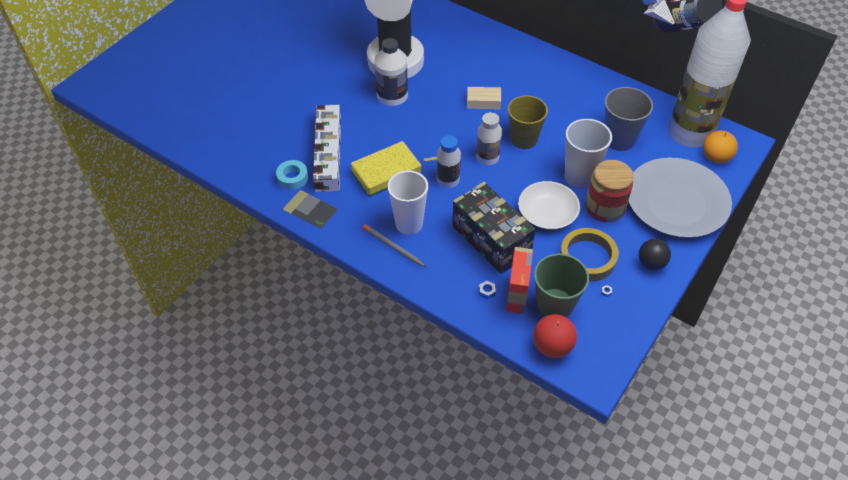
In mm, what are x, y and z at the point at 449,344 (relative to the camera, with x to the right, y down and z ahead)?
(72, 293, 2342)

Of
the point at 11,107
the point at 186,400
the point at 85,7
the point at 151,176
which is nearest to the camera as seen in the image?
the point at 85,7

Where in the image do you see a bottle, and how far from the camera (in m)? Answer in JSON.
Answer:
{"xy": [489, 140], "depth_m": 1.524}

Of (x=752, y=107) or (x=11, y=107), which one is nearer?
(x=752, y=107)

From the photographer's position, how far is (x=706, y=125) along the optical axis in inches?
61.19

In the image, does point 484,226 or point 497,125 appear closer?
point 484,226

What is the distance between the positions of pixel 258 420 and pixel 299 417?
108 millimetres

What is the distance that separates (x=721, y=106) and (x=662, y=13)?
0.659 ft

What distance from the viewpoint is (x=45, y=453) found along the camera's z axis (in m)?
2.157

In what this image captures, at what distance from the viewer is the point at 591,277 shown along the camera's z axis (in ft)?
4.616

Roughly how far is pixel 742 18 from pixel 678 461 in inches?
47.15

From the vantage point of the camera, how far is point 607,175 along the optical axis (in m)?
1.433

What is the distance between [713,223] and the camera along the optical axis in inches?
57.85

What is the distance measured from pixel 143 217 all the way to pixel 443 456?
3.234 ft

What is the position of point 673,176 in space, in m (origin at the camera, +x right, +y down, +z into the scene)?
(0.463, -0.118, 1.548)

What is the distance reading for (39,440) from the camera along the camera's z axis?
7.148 feet

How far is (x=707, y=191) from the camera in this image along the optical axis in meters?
1.524

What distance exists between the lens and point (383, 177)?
1.524 meters

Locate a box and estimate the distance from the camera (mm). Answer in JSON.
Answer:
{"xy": [327, 148], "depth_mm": 1555}
